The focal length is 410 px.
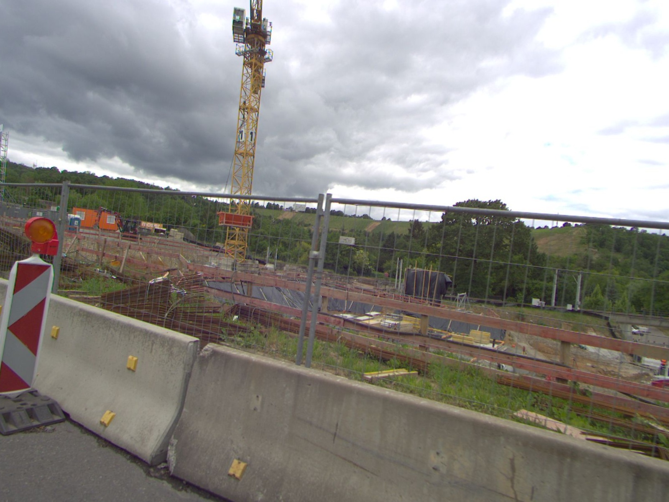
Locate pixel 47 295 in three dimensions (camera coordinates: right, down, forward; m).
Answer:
(-2.46, 0.36, 3.41)

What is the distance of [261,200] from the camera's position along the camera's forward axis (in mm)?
3449

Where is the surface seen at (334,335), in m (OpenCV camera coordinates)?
(-0.01, 1.51, 7.60)

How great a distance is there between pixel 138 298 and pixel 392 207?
654cm

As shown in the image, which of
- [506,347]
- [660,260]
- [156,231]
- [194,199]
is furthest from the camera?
[156,231]

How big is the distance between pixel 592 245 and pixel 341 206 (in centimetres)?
161

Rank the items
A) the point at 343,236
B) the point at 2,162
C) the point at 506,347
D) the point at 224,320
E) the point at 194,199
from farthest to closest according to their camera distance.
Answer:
1. the point at 506,347
2. the point at 2,162
3. the point at 224,320
4. the point at 194,199
5. the point at 343,236

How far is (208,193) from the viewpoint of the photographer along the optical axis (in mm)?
3718

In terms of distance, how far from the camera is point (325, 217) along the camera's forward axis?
309 centimetres

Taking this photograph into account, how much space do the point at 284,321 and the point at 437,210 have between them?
5967 millimetres

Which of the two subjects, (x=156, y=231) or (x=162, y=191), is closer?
(x=162, y=191)

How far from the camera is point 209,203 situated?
369cm

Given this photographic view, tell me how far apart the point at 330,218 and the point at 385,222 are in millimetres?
430

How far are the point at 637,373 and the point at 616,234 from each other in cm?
6541

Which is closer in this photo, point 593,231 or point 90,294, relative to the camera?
point 593,231

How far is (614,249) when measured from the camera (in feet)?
7.85

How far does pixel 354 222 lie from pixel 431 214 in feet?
1.83

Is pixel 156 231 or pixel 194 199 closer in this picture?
pixel 194 199

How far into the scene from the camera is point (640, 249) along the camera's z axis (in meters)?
2.50

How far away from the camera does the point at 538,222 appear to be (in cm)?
263

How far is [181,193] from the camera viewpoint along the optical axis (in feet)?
12.8

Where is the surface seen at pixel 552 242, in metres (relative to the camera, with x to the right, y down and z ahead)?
(1.33, -0.05, 2.58)

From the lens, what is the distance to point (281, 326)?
7374 millimetres
